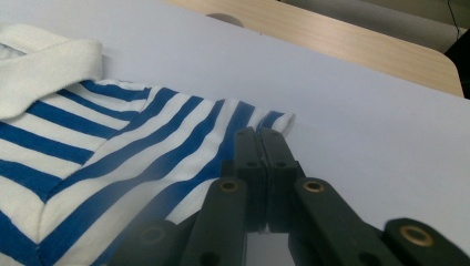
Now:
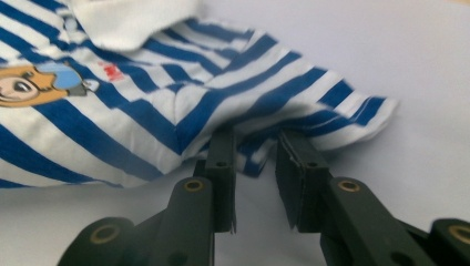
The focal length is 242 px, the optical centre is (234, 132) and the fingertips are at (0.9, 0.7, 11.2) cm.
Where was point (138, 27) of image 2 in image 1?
[21, 91]
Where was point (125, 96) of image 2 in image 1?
out of view
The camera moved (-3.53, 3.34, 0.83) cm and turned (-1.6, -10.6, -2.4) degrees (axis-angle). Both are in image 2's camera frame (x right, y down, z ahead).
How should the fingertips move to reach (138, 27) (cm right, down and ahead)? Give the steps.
Same point in image 1: (21, 91)
Lens distortion: small
Without the rotation = (21, 91) rotated by (1.6, 10.6, 2.4) degrees = (91, 83)
Parallax in y = 83 - 27 = 56 px
Pixels from centre = 83 - 132 = -49 px
Depth = (focal length · move down - pixels from centre · move ahead) / parallax = (242 · 3.34 - (-49) · 0.83) / 56 = (808.28 - (-40.67)) / 56 = 848.95 / 56 = 15.2 cm
Right of the camera = (x - centre x) · depth / focal length = (138 - 234) · 15.2 / 242 = -6.0 cm
Down from the camera = (y - centre y) · depth / focal length = (27 - 132) · 15.2 / 242 = -6.6 cm
Offset = (right, down, depth) - fingertips = (-6.0, -6.6, 15.2) - (0.9, 0.7, 11.2) = (-6.9, -7.3, 4.0) cm
Is that point where the fingertips would close? no
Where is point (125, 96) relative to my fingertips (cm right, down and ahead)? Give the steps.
Same point in image 1: out of view, so can't triangulate
Depth by eye ≈ 10.7 cm
Right of the camera = (x - centre x) · depth / focal length = (125 - 234) · 10.7 / 242 = -4.8 cm
Down from the camera = (y - centre y) · depth / focal length = (96 - 132) · 10.7 / 242 = -1.6 cm
Offset = (right, down, depth) - fingertips = (-4.8, -1.6, 10.7) - (0.9, 0.7, 11.2) = (-5.7, -2.3, -0.5) cm
Is that point where the fingertips would close? no
